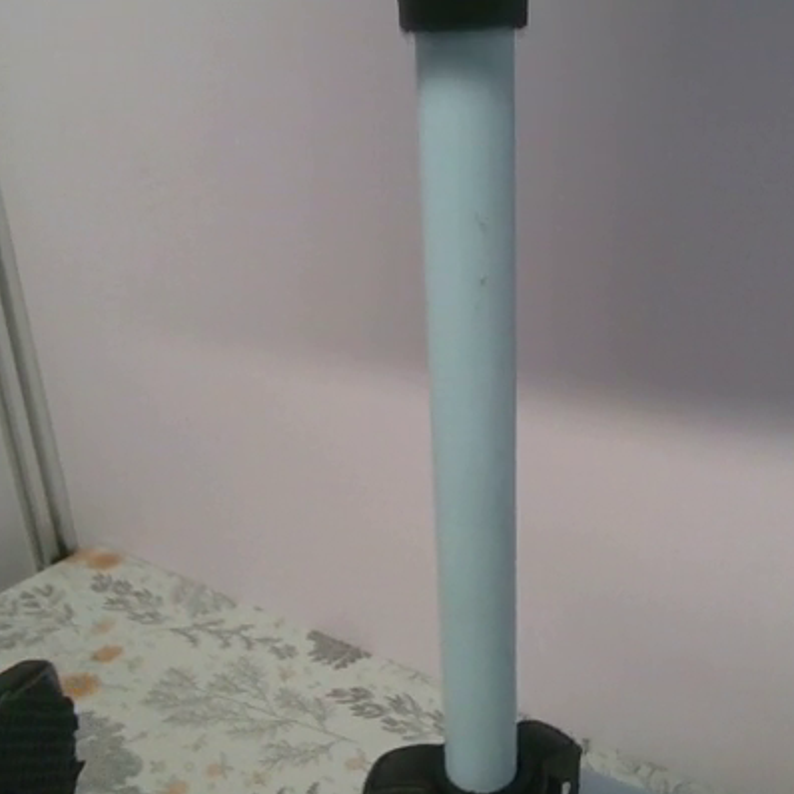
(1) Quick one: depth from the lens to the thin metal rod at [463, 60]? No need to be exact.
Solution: 15 centimetres
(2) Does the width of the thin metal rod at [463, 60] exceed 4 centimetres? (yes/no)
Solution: no
